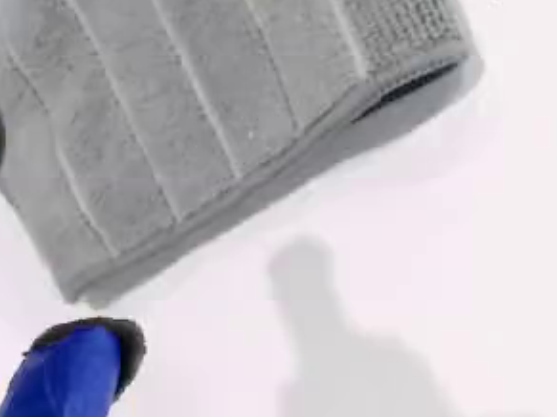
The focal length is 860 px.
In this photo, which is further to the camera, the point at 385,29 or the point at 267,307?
the point at 267,307

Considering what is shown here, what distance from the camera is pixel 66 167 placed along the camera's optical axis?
0.238 meters

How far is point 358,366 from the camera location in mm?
224

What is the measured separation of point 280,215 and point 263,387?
47mm

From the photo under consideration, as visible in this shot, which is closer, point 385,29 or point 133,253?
point 385,29

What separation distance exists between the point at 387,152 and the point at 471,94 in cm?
2.3

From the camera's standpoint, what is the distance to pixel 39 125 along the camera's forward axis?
0.240m

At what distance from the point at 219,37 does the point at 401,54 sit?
4.9cm

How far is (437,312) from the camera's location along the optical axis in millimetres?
216

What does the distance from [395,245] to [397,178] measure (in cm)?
1.7

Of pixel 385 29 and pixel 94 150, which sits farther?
pixel 94 150

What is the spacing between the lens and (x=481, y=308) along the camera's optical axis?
0.696 ft

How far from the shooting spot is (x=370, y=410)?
223mm

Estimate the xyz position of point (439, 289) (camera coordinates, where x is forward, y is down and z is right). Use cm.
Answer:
(21.6, 2.0, 3.9)

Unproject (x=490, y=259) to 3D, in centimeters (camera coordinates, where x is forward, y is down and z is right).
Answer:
(21.2, 1.2, 5.0)

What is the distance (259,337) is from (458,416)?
54 millimetres

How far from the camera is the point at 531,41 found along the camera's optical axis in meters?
0.211

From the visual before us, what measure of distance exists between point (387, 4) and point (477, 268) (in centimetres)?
6.7

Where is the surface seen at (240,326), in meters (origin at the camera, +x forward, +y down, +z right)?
(0.237, 0.032, -0.010)

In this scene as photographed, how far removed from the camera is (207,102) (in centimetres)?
21.5

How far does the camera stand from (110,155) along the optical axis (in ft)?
0.756
